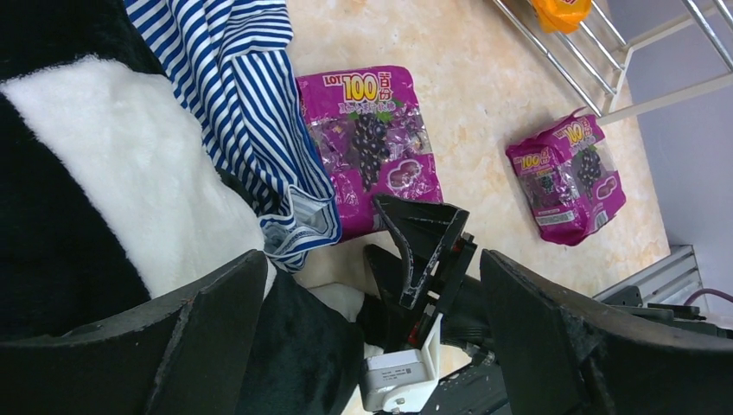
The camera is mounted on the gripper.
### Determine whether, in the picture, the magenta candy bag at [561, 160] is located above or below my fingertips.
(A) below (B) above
B

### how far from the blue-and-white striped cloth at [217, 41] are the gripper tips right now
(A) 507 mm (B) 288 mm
B

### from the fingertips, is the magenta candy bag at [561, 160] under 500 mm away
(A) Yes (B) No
A

